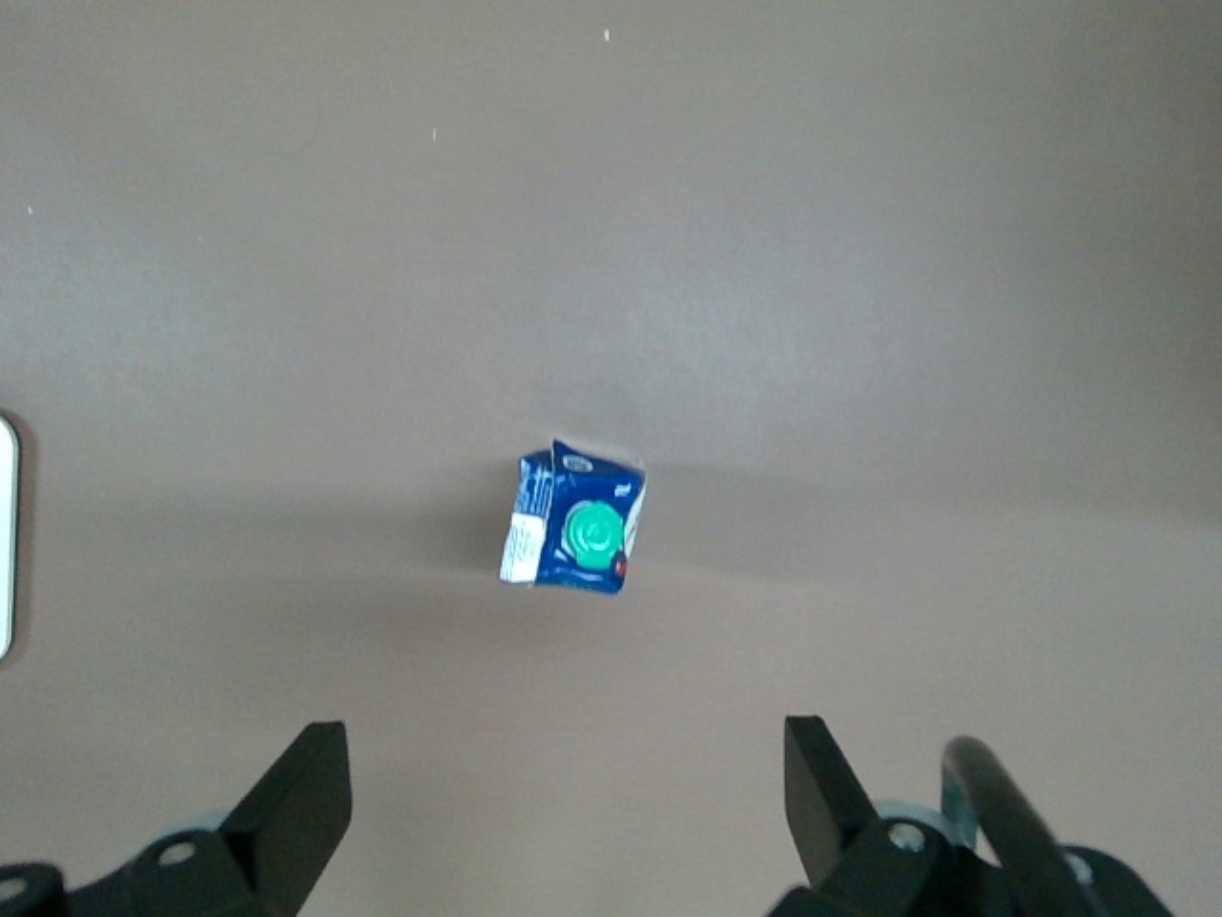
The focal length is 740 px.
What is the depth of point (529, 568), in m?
0.486
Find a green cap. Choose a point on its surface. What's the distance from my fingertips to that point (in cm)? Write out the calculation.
Where the fingertips would meet: at (567, 730), depth ~ 16.4 cm
Green cap: at (592, 526), depth ~ 47.5 cm
Ahead = object depth - fingertip depth = 47.5 - 16.4 = 31.1 cm
Right of the fingertips ~ -0.4 cm
Down from the fingertips ~ -1.8 cm
Total distance = sqrt(ahead**2 + right**2 + down**2) = sqrt(31.1**2 + (-0.4)**2 + (-1.8)**2) = 31.2 cm
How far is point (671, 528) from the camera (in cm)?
61.0
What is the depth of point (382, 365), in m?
0.597
